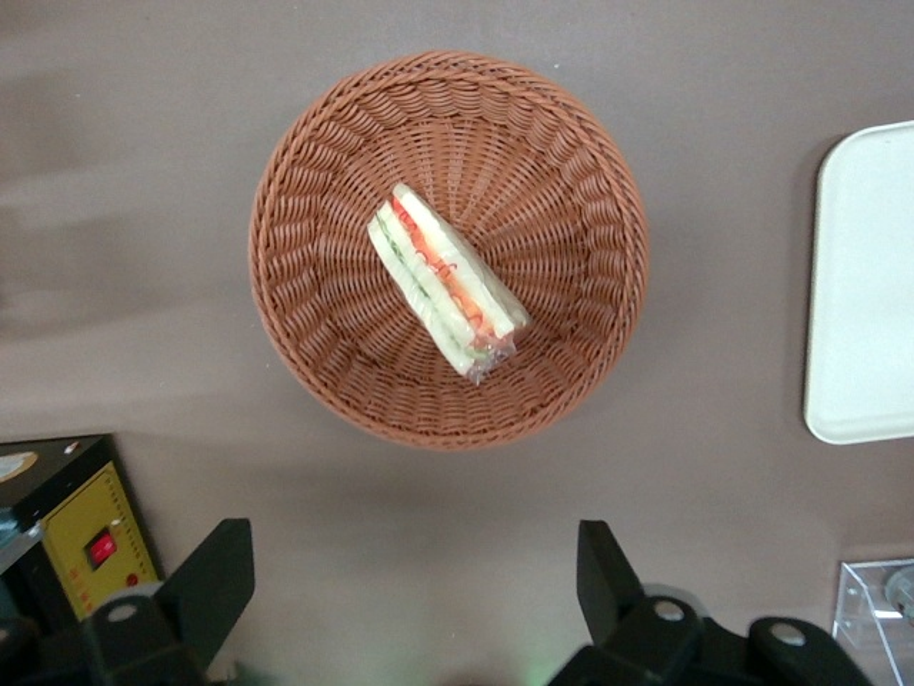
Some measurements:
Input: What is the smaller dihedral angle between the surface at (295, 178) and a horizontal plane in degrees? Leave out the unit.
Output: 63
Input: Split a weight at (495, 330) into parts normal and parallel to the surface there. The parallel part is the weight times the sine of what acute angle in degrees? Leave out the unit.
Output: 24
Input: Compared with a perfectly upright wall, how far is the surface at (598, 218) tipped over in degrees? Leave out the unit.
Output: 26
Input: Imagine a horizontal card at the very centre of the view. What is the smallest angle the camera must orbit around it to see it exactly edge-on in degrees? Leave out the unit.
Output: 70
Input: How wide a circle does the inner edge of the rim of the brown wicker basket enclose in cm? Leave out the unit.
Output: 27.2
